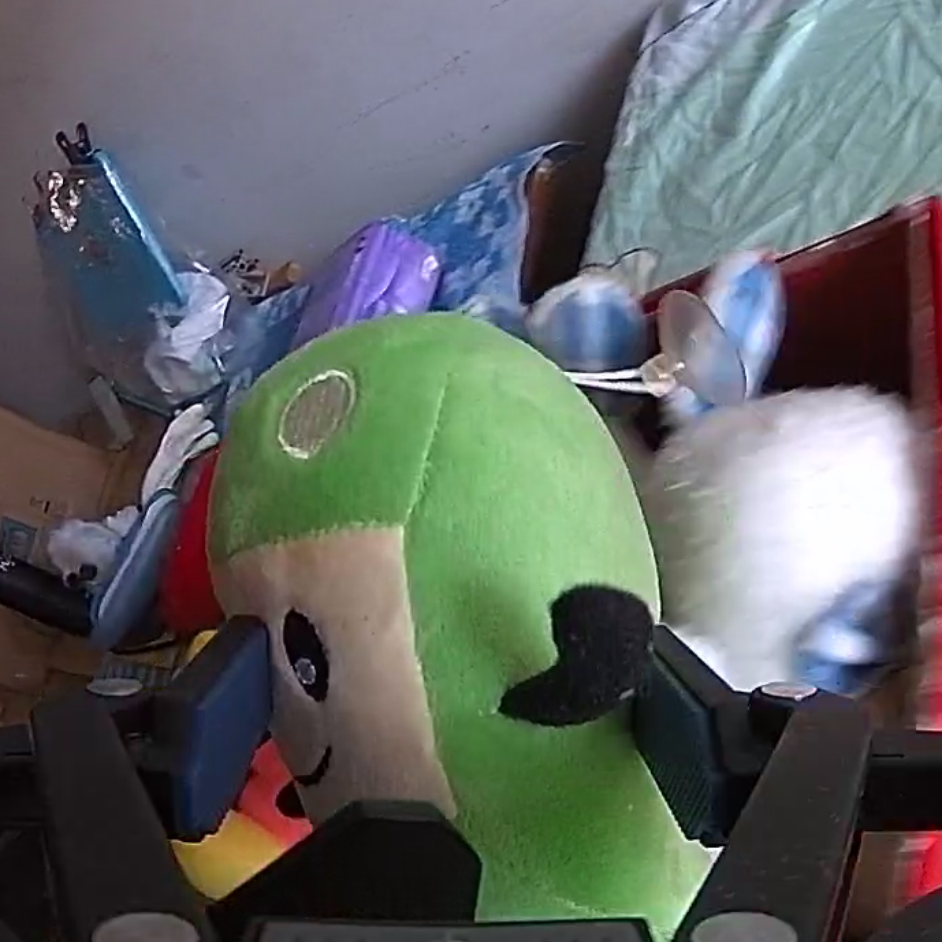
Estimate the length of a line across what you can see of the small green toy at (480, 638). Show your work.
Real span ≈ 4.8 cm
Opposite edges: (278, 677), (655, 605)
Apparent span = √((655 - 278)² + (677 - 605)²) = 384 px
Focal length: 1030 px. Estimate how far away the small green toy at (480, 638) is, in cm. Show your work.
Distance = focal length × real span / apparent span = 1030 × 4.8 / 384 = 12.9 cm
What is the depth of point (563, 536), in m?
0.124
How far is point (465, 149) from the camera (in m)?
0.870
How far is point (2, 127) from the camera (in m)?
1.047
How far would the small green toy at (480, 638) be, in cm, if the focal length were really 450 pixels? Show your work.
Distance = focal length × real span / apparent span = 450 × 4.8 / 384 = 5.6 cm
